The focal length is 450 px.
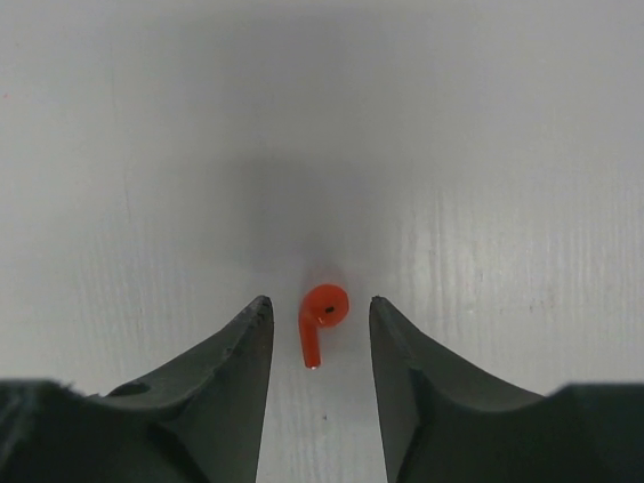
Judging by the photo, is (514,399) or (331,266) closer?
(514,399)

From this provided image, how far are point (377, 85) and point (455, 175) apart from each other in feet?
0.137

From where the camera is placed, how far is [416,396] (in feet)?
0.238

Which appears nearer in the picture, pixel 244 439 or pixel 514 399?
pixel 514 399

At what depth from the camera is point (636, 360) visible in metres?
0.163

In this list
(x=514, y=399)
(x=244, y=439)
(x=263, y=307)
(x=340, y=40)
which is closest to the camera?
(x=514, y=399)

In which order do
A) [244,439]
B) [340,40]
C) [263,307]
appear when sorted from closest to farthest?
[244,439] → [263,307] → [340,40]

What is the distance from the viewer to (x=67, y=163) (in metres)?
0.162

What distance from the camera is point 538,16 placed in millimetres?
151

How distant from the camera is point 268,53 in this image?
15.6cm

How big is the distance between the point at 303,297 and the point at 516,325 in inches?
3.16

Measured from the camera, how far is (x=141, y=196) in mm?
163

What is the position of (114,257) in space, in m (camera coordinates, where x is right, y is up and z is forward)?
(-0.077, -0.006, 0.166)

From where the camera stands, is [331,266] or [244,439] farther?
[331,266]

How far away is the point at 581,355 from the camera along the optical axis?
16.4 cm

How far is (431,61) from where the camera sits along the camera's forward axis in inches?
6.06

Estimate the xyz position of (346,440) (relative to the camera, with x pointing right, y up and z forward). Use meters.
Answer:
(0.010, -0.078, 0.171)

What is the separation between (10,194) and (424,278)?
156 mm

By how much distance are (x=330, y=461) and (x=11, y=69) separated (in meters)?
0.187

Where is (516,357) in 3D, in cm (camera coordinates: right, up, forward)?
(7.3, -4.4, 16.5)

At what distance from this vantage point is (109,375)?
6.75 inches

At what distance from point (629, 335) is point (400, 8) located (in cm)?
14.5

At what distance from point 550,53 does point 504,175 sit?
0.044 metres
